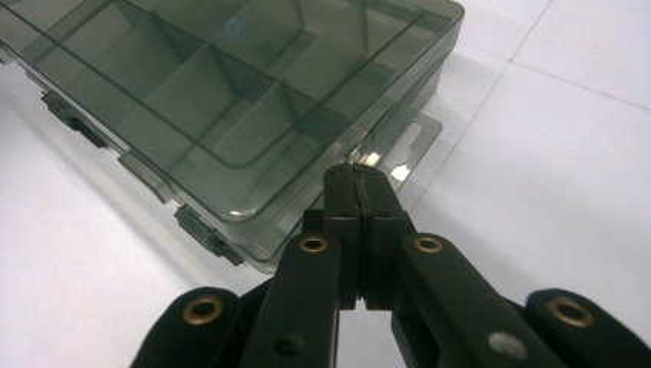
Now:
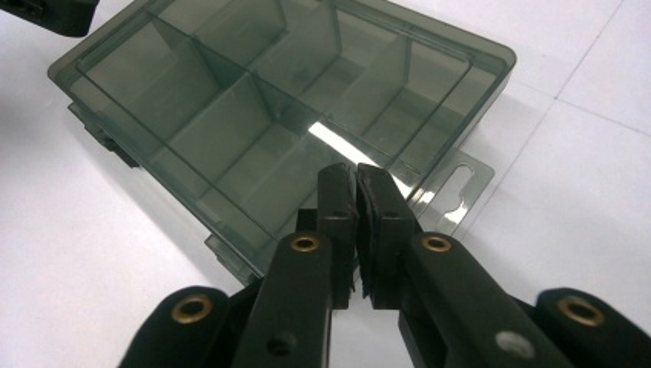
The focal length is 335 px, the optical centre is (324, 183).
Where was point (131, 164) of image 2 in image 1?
[98, 144]
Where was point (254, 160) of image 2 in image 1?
[219, 133]
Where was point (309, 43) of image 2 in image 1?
[269, 16]
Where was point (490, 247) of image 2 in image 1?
[447, 204]
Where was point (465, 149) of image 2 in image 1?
[424, 111]
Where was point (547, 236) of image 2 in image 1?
[501, 191]
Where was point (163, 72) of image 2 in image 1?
[124, 49]
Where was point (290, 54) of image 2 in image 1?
[250, 26]
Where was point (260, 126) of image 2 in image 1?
[224, 100]
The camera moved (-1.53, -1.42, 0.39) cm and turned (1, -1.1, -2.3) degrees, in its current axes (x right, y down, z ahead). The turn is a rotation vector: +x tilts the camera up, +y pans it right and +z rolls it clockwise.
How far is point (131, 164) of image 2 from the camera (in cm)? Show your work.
Match in image 1: (98, 144)
Lens distortion: small
With the camera's turn undone = (98, 144) rotated by (-1, 1.1, 2.3) degrees = (109, 142)
Disparity in x = 109 - 131 = -22 px
Pixels from centre = 109 - 324 = -215 px
Depth = (focal length * move right - pixels from centre * move ahead) / disparity = (335 * (-1.53) - (-215) * 0.39) / (-22) = (-512.55 - (-83.85)) / (-22) = -428.7 / (-22) = 19.5 cm
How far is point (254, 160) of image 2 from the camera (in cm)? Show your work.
Match in image 1: (219, 133)
Lens distortion: small
With the camera's turn undone = (219, 133) rotated by (-1, 1.1, 2.3) degrees = (228, 135)
Disparity in x = 228 - 254 = -26 px
Pixels from centre = 228 - 324 = -96 px
Depth = (focal length * move right - pixels from centre * move ahead) / disparity = (335 * (-1.53) - (-96) * 0.39) / (-26) = (-512.55 - (-37.44)) / (-26) = -475.11 / (-26) = 18.3 cm
